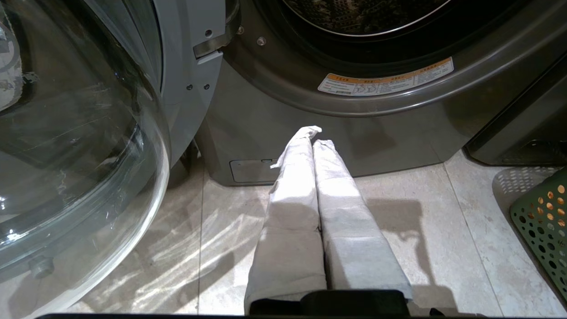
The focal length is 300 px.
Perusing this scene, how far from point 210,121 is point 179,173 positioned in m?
0.257

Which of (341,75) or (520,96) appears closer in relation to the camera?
(341,75)

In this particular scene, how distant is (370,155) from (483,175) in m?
0.374

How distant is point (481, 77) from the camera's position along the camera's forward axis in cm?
50.9

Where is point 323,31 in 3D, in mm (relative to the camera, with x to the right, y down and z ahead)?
(66, -209, 484)

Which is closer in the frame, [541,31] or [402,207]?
[541,31]

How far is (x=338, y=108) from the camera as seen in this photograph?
0.529m

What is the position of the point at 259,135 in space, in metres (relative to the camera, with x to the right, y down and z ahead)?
(-0.046, -0.045, 0.561)

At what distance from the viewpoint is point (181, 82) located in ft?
1.035

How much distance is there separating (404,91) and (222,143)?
35.2cm

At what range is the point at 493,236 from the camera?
2.369 feet

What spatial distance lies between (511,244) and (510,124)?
0.293 m

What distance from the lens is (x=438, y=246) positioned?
27.87 inches

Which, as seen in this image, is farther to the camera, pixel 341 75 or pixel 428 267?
pixel 428 267

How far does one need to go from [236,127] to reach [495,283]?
2.223 ft

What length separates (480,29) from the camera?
0.456 m

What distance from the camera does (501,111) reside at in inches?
25.65

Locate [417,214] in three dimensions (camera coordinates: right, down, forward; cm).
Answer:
(33.9, 14.0, 74.6)

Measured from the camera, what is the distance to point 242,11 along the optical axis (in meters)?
0.378

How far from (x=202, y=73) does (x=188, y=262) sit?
0.487m

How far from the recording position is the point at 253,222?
71.9 cm
